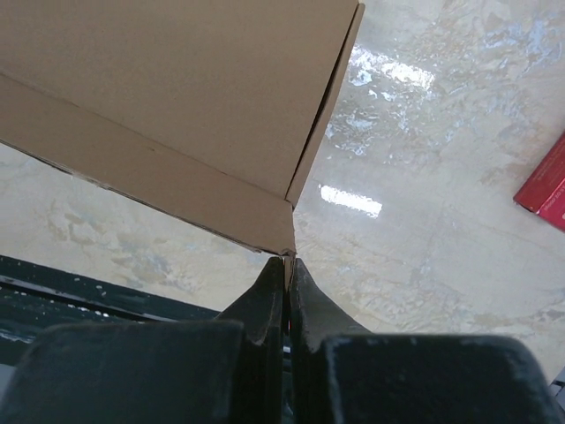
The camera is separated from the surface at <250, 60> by 23.4 centimetres.
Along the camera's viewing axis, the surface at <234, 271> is 37.3 centimetres out.
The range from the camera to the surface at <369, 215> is 34.5 centimetres.
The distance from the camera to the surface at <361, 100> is 30.4 centimetres.
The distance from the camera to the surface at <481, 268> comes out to 36.6 centimetres.
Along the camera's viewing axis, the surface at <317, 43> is 25.2 centimetres out.
